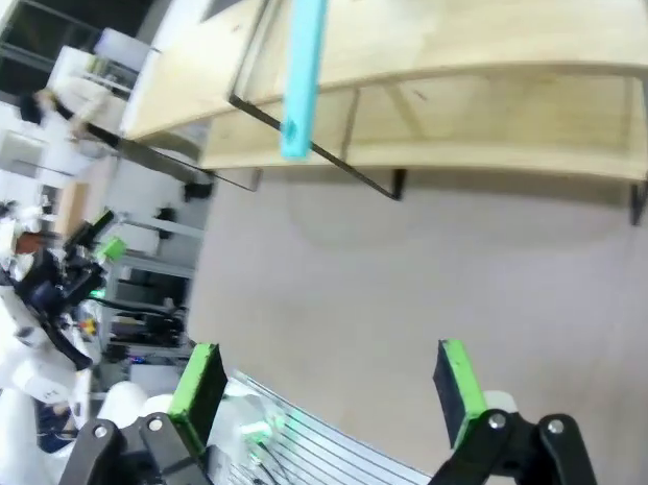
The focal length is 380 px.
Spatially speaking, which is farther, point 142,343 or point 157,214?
point 157,214

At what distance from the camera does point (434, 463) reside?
0.503 metres

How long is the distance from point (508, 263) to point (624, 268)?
0.574ft

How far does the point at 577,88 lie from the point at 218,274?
87.5cm

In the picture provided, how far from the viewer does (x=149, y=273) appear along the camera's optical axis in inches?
95.93

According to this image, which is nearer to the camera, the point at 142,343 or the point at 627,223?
the point at 627,223

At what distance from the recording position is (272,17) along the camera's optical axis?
0.391 meters

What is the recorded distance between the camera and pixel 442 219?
0.587 m

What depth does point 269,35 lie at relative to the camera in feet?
1.284

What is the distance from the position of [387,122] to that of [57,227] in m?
2.567

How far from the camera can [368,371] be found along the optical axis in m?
0.618

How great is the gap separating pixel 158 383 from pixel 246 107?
264.2 cm

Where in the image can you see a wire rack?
(302,449)

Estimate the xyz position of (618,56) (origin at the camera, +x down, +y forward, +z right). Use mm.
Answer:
(-115, 160, 181)

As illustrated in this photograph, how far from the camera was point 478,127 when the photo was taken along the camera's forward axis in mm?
404

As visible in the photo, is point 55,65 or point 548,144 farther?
point 55,65

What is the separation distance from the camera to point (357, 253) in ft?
2.244

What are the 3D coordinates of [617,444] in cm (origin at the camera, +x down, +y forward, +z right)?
(26.6, 33.6, 39.0)
